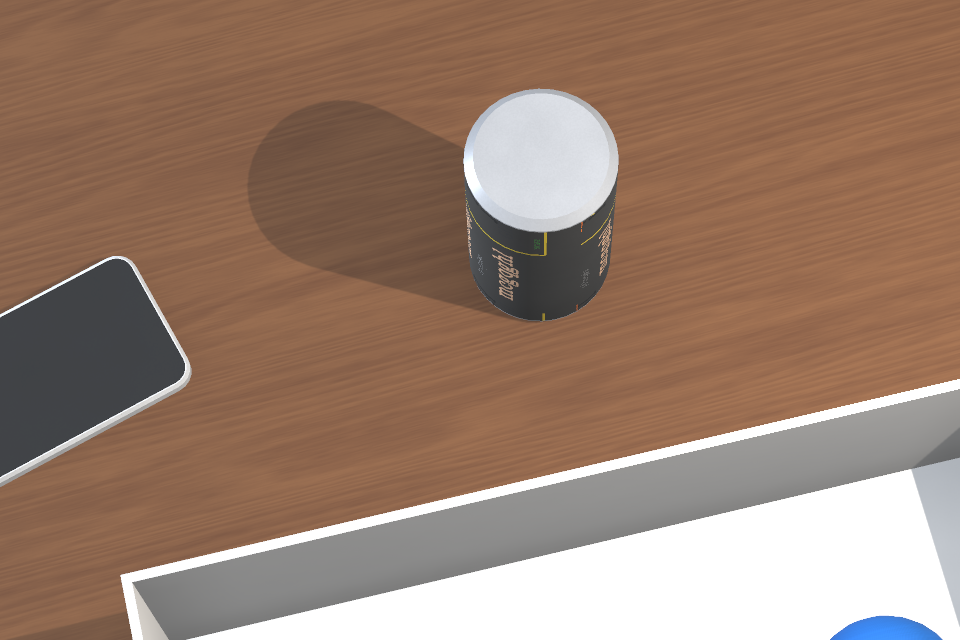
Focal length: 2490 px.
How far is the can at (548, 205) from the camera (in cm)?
106.0
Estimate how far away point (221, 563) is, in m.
1.005
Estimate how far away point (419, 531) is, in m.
1.031
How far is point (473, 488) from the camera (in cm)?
113.5
